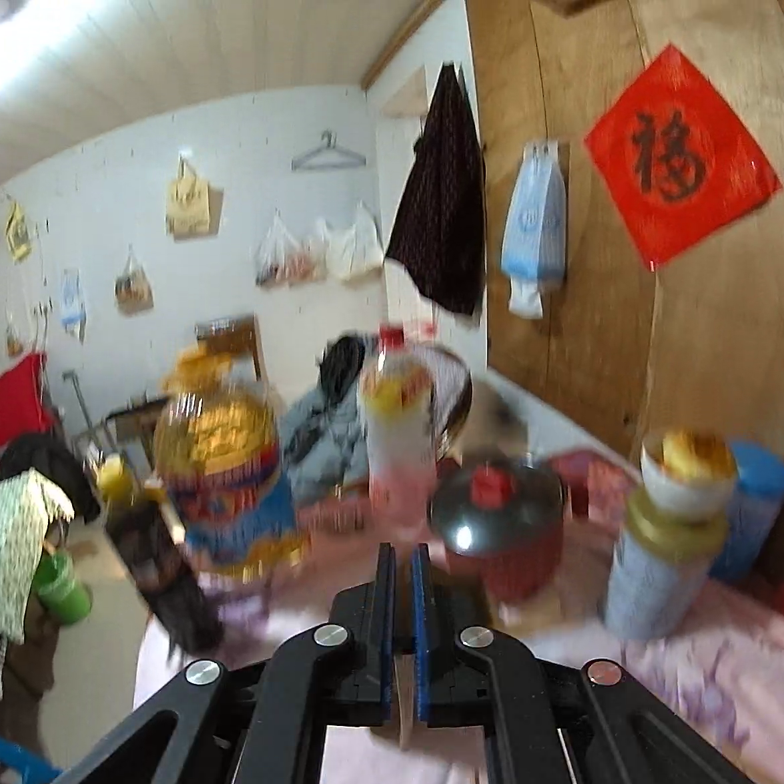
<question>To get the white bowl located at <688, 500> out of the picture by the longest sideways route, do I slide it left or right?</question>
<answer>left</answer>
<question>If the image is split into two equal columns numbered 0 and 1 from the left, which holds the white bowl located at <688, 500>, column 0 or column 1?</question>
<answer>column 1</answer>
